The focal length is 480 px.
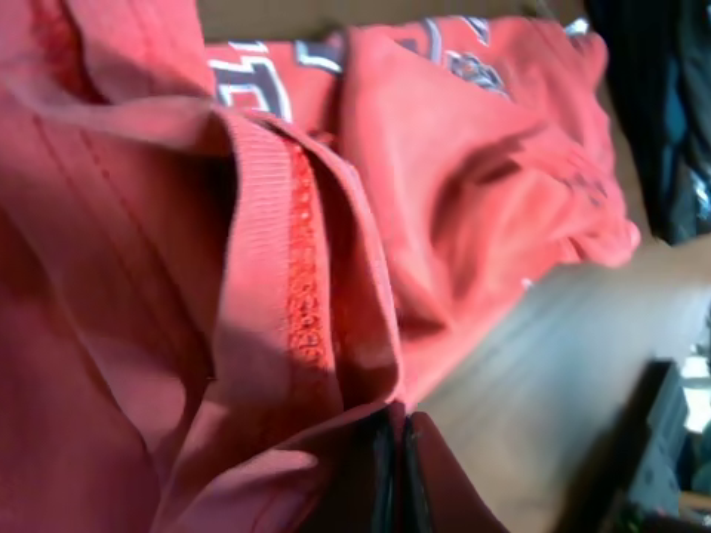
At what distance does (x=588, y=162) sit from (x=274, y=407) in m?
0.273

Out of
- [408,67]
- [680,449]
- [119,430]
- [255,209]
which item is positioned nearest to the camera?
[255,209]

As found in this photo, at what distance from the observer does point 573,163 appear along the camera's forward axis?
0.277 meters

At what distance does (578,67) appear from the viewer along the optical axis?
0.314 meters

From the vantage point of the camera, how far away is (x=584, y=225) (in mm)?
267

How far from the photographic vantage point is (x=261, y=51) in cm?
18.7

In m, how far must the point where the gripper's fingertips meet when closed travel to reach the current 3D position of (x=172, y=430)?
0.048

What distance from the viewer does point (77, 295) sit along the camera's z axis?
0.339 feet

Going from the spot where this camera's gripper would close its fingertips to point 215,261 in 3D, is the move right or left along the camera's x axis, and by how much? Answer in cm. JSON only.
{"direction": "left", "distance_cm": 3.7}

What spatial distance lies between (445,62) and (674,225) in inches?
13.76

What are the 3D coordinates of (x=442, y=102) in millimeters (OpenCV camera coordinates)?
(41, -77, 223)

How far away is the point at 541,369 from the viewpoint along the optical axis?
1.022 feet

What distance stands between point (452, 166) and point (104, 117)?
0.518 feet

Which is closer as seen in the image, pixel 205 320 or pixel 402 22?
pixel 205 320

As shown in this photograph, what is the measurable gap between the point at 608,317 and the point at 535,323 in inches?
4.79

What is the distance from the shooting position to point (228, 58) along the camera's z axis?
179 millimetres

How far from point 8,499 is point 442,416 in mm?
182

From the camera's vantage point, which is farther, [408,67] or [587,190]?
[587,190]

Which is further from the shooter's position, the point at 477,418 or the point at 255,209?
the point at 477,418

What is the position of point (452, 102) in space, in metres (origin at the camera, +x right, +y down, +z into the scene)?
(0.047, -0.079, 0.227)

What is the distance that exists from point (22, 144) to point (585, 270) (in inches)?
14.72

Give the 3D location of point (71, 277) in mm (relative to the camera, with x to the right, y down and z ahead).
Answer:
(-57, 2, 103)

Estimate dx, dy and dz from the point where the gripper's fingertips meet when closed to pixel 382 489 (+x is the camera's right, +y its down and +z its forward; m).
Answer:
(-0.004, -0.003, -0.030)

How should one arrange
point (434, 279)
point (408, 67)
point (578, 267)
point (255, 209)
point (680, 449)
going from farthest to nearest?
point (680, 449), point (578, 267), point (408, 67), point (434, 279), point (255, 209)

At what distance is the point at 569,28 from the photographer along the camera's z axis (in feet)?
1.077

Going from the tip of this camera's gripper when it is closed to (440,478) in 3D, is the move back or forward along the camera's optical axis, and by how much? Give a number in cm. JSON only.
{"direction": "back", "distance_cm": 3.1}

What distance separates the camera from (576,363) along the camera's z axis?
1.134 feet
